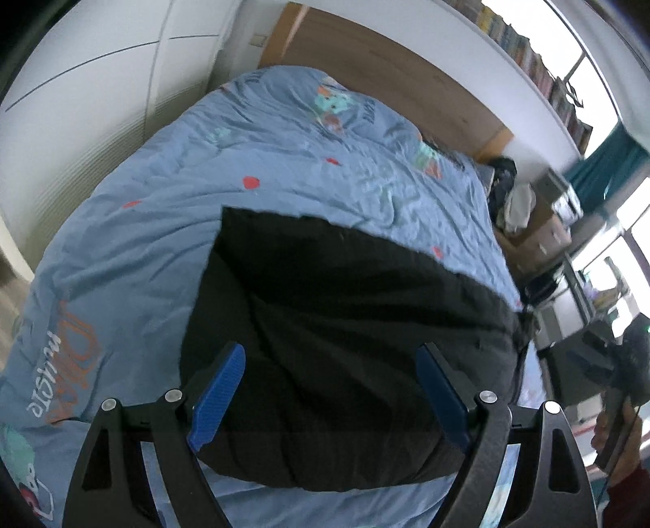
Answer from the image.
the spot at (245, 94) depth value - 691 millimetres
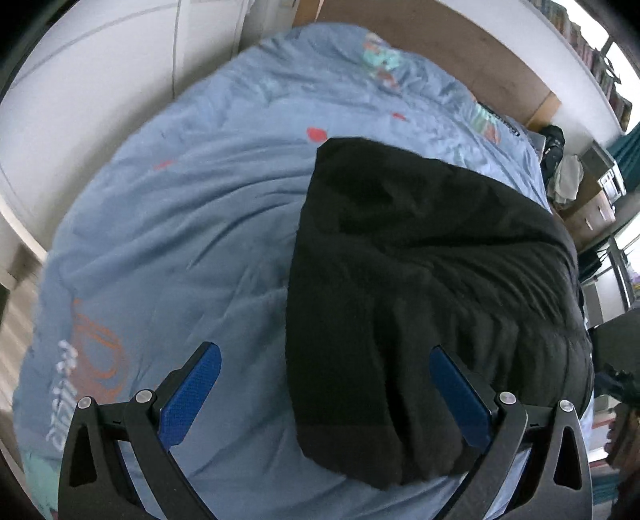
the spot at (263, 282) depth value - 225 millimetres
